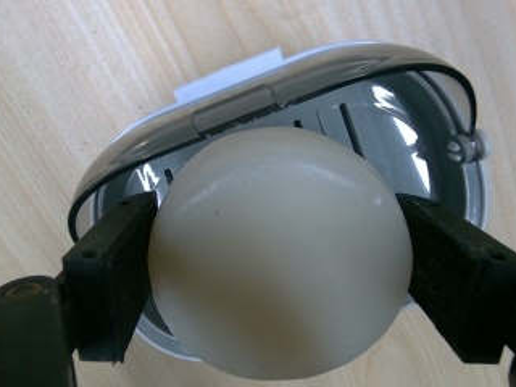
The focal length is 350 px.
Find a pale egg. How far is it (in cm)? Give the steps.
Pixel: (278, 258)
Edges: (149, 253), (411, 253)
Size in the image = 411 − 149 = 262 px
Physical size ≈ 6.0 cm
Distance from the camera = focal length × physical size ÷ size in the image = 350 × 6.0 ÷ 262 = 8.0 cm
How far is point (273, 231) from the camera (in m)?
0.07
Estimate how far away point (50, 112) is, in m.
0.15
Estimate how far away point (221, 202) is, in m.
0.07
